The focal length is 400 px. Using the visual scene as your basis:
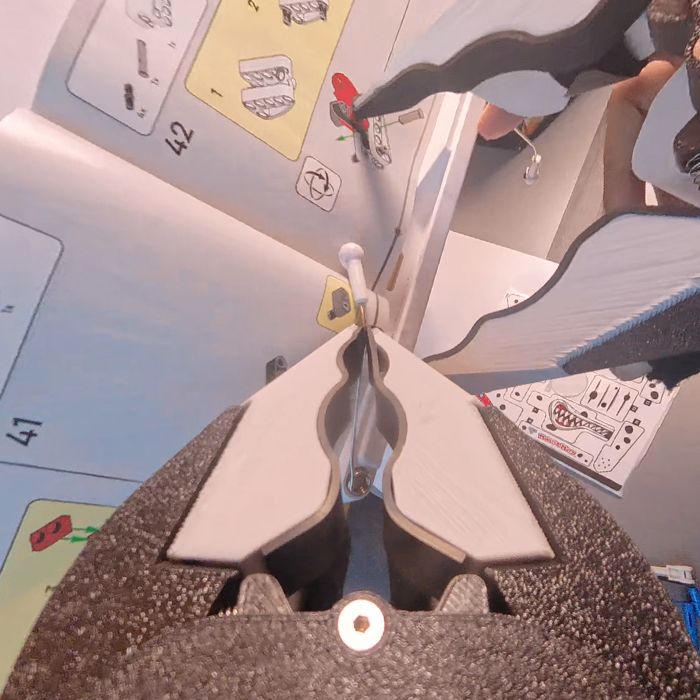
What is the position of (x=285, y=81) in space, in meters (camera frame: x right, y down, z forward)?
(-0.023, -0.097, 0.153)

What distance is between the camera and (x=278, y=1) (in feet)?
0.503

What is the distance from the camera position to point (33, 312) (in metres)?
0.110

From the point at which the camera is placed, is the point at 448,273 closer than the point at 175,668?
No

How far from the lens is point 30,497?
111mm

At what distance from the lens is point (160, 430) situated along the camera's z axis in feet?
0.409

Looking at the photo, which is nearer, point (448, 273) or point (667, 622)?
point (667, 622)

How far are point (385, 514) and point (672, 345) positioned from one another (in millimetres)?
73

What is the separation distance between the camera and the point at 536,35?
109 mm

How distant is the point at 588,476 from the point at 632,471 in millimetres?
25

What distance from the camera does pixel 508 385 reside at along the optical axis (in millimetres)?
115

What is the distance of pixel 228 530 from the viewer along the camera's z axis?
0.068 metres

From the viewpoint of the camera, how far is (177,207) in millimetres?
130

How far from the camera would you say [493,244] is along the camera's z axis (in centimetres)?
33.8

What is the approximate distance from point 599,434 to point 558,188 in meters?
0.204

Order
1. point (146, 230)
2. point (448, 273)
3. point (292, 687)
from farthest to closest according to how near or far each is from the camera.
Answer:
point (448, 273), point (146, 230), point (292, 687)

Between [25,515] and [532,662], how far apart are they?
130 mm

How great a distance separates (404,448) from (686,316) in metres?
0.067

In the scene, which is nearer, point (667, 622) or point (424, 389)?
point (667, 622)

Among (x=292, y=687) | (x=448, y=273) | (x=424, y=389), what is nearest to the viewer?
(x=292, y=687)

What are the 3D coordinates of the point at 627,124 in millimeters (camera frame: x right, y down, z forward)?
(94, -76, 134)

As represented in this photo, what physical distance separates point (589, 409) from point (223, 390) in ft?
0.789

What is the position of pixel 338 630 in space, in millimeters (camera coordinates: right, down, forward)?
(-1, 37, 49)
